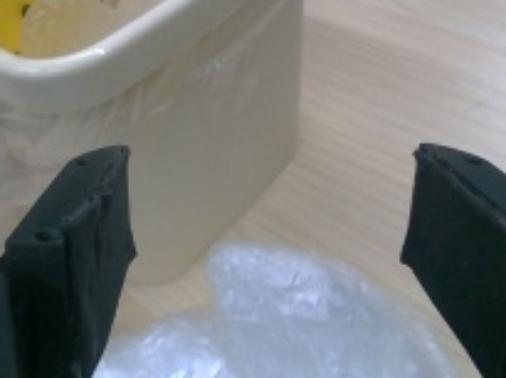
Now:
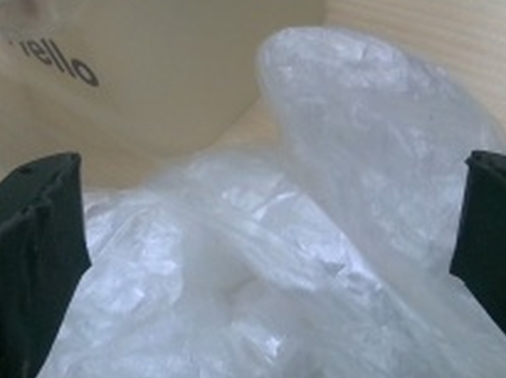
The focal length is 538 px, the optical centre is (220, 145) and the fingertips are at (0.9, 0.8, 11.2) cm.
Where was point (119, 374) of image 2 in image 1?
out of view
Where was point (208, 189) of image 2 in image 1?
[157, 375]
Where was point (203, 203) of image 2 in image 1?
out of view
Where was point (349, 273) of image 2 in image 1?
out of view
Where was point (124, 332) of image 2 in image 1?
out of view
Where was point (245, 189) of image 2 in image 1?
[190, 374]
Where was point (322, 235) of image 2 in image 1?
out of view
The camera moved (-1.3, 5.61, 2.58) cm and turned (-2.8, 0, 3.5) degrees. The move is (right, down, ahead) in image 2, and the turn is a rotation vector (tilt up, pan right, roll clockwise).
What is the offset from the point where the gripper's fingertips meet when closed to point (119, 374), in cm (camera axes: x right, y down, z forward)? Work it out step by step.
Match in image 1: out of view, so can't triangulate
Estimated depth ≈ 12.1 cm
Right of the camera = (x - centre x) · depth / focal length = (119 - 220) · 12.1 / 538 = -2.3 cm
Down from the camera = (y - centre y) · depth / focal length = (374 - 145) · 12.1 / 538 = 5.2 cm
Offset = (right, down, depth) - fingertips = (-2.3, 5.2, 12.1) - (0.9, 0.8, 11.2) = (-3.2, 4.4, 0.9) cm
Between the fingers? no
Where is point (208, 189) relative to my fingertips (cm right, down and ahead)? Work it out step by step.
Match in image 1: (157, 375)
Lens distortion: small
Without the rotation = (157, 375) rotated by (2.8, 0, -3.5) degrees = (171, 348)
Disparity in y = 348 - 189 = 159 px
Pixels from centre = 348 - 145 = 203 px
Depth = (focal length · move down - pixels from centre · move ahead) / disparity = (538 · 5.61 - 203 · 2.58) / 159 = (3018.18 - 523.74) / 159 = 2494.44 / 159 = 15.7 cm
Right of the camera = (x - centre x) · depth / focal length = (208 - 220) · 15.7 / 538 = -0.4 cm
Down from the camera = (y - centre y) · depth / focal length = (189 - 145) · 15.7 / 538 = 1.3 cm
Offset = (right, down, depth) - fingertips = (-0.4, 1.3, 15.7) - (0.9, 0.8, 11.2) = (-1.3, 0.5, 4.5) cm
Between the fingers? no
